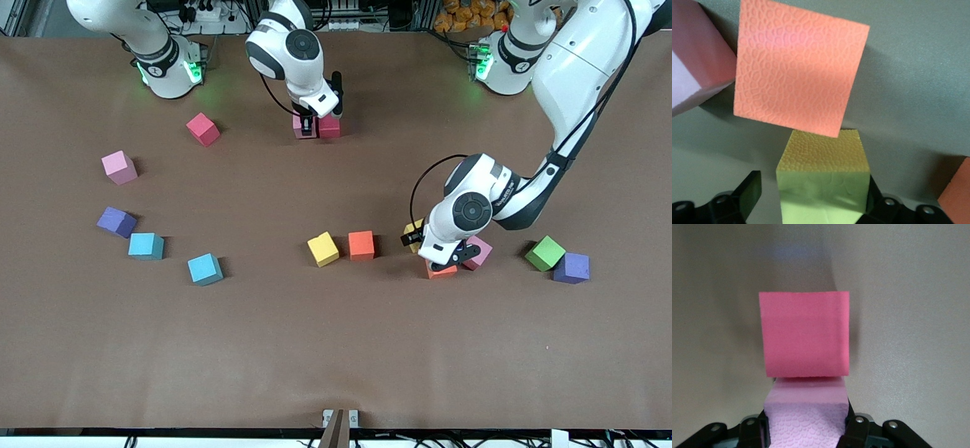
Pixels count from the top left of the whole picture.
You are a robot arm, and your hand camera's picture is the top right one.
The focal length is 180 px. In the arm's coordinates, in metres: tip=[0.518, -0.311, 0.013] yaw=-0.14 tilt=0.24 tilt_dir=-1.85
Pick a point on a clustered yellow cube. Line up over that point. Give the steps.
Clustered yellow cube: pixel (821, 154)
Where the gripper would land: (811, 182)
Offset right in the image ≈ 0.011 m
Offset up in the image ≈ 0.043 m
Image right, in the arm's axes = (cos(yaw), sin(yaw)) = (cos(-0.14), sin(-0.14)) = (0.990, -0.140)
Image up, in the arm's axes = (-sin(yaw), cos(yaw)) = (0.140, 0.990)
Move = offset right × image right + offset up × image up = 0.011 × (0.990, -0.140) + 0.043 × (0.140, 0.990) = (0.017, 0.041) m
New position = tip + move = (0.518, -0.311) + (0.017, 0.041) = (0.535, -0.270) m
Distance to move = √(0.017² + 0.041²) = 0.044 m
Lined up to begin with (within 0.02 m)? 0.044 ≥ 0.02, so no
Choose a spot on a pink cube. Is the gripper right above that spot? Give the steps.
Pink cube: pixel (695, 60)
Where the gripper would land: (811, 182)
Offset right in the image ≈ -0.060 m
Offset up in the image ≈ 0.109 m
Image right, in the arm's axes = (cos(yaw), sin(yaw)) = (cos(-0.14), sin(-0.14)) = (0.990, -0.140)
Image up, in the arm's axes = (-sin(yaw), cos(yaw)) = (0.140, 0.990)
Move = offset right × image right + offset up × image up = -0.060 × (0.990, -0.140) + 0.109 × (0.140, 0.990) = (-0.044, 0.116) m
New position = tip + move = (0.518, -0.311) + (-0.044, 0.116) = (0.474, -0.195) m
Distance to move = √((-0.044)² + 0.116²) = 0.124 m
Lined up (within 0.02 m)? 0.124 ≥ 0.02, so no
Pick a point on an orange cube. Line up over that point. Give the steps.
Orange cube: pixel (797, 74)
Where the gripper would land: (811, 182)
Offset right in the image ≈ 0.001 m
Offset up in the image ≈ 0.102 m
Image right, in the arm's axes = (cos(yaw), sin(yaw)) = (cos(-0.14), sin(-0.14)) = (0.990, -0.140)
Image up, in the arm's axes = (-sin(yaw), cos(yaw)) = (0.140, 0.990)
Move = offset right × image right + offset up × image up = 0.001 × (0.990, -0.140) + 0.102 × (0.140, 0.990) = (0.015, 0.101) m
New position = tip + move = (0.518, -0.311) + (0.015, 0.101) = (0.533, -0.210) m
Distance to move = √(0.015² + 0.101²) = 0.102 m
Lined up to begin with (within 0.02 m)? 0.102 ≥ 0.02, so no
